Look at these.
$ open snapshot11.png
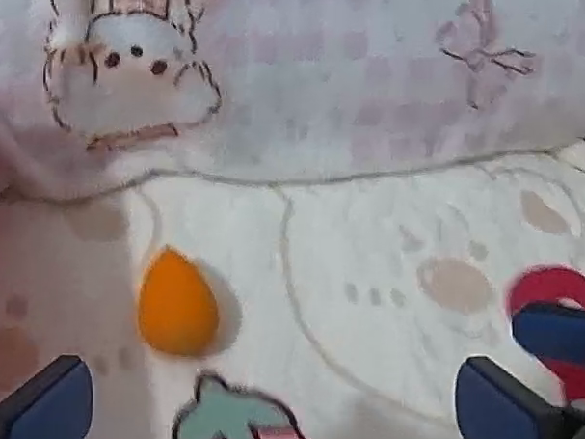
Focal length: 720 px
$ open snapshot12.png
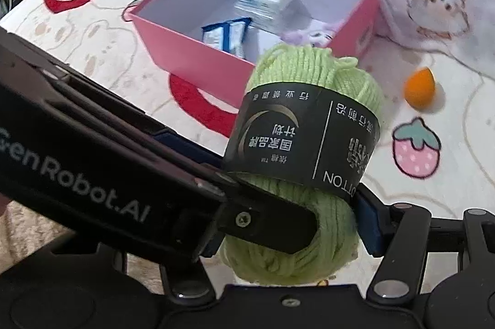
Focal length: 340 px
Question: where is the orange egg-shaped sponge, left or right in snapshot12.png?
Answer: right

